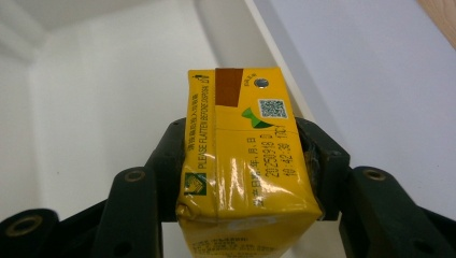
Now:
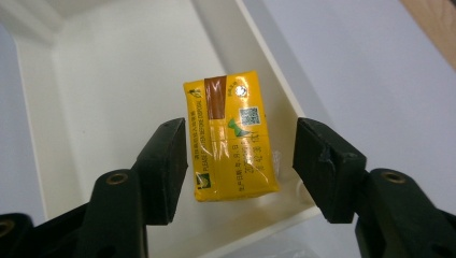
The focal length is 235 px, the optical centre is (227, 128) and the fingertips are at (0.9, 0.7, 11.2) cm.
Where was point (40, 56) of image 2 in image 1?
[14, 74]
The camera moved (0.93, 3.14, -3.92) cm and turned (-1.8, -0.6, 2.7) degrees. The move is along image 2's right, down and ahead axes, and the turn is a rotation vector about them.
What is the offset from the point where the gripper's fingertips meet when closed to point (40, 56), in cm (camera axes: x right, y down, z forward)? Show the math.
Same point in image 1: (14, 74)
Lens distortion: small
With the camera's turn undone = (14, 74) rotated by (1.8, 0.6, -2.7) degrees = (15, 77)
Parallax in x = 15 - 40 = -25 px
Pixels from centre = 15 - 227 = -212 px
Depth = (focal length · move right - pixels from centre · move ahead) / parallax = (235 · 0.93 - (-212) · (-3.92)) / (-25) = (218.55 - 831.04) / (-25) = -612.49 / (-25) = 24.5 cm
Right of the camera ≈ -19.8 cm
Down from the camera ≈ -7.6 cm
Offset = (right, down, depth) - fingertips = (-19.8, -7.6, 24.5) - (0.9, 0.7, 11.2) = (-20.7, -8.3, 13.3) cm
Would the fingertips close on that exact spot? no
